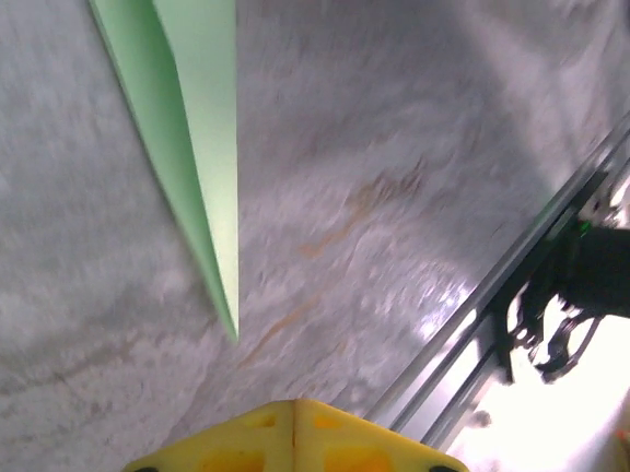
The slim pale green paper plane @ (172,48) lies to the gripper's left.
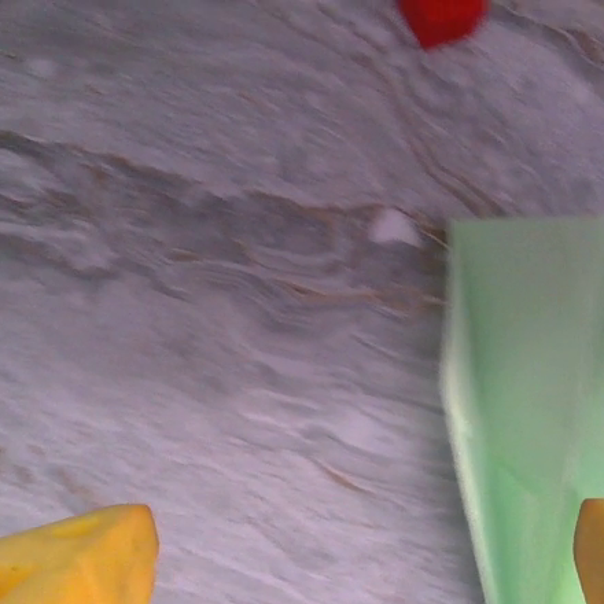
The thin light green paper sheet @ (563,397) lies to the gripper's right.
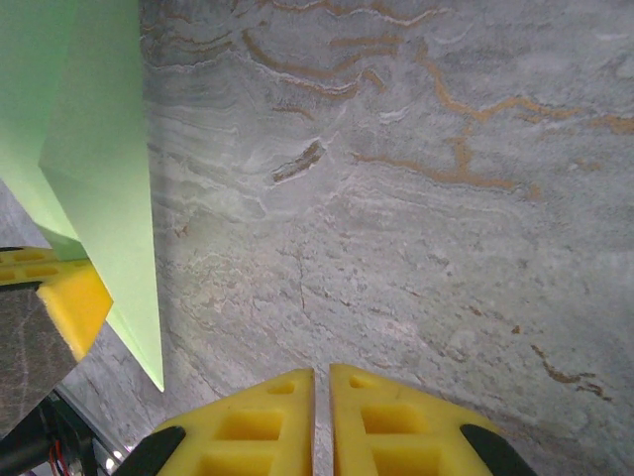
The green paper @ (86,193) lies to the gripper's left.
